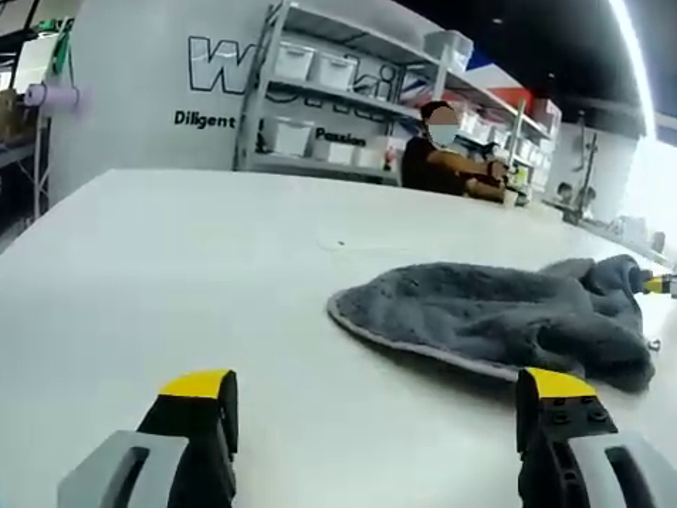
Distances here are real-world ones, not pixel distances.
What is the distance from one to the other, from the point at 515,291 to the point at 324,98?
2682 millimetres

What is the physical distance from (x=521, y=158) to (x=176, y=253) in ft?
13.566

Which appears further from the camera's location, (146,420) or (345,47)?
(345,47)

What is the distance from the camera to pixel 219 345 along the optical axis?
19.3 cm

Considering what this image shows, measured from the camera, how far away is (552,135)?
383.6 centimetres

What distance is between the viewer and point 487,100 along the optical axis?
2.902m

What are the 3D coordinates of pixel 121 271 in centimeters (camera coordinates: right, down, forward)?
(-21.8, 2.0, 24.3)

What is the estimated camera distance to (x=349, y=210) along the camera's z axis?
63.3 centimetres

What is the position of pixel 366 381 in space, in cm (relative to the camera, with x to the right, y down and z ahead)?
(1.7, 8.5, 18.8)

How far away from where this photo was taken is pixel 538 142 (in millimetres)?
3976

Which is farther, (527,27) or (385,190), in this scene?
(527,27)

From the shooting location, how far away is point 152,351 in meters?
0.168

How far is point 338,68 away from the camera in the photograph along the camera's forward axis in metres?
1.863

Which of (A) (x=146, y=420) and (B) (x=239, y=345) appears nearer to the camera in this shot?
(A) (x=146, y=420)

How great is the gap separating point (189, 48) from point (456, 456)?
271.5 centimetres

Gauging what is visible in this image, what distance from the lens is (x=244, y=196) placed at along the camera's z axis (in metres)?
0.598

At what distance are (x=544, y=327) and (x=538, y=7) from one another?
11.139ft

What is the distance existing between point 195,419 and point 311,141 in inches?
109.17

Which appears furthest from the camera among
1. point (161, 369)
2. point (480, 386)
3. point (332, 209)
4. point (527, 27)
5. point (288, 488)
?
point (527, 27)

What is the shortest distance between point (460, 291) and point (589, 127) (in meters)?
6.503

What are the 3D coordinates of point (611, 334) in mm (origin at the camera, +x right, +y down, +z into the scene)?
(237, 76, 177)

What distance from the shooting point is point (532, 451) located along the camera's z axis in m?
0.064

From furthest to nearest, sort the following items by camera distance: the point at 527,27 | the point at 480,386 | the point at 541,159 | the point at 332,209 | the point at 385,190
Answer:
1. the point at 541,159
2. the point at 527,27
3. the point at 385,190
4. the point at 332,209
5. the point at 480,386
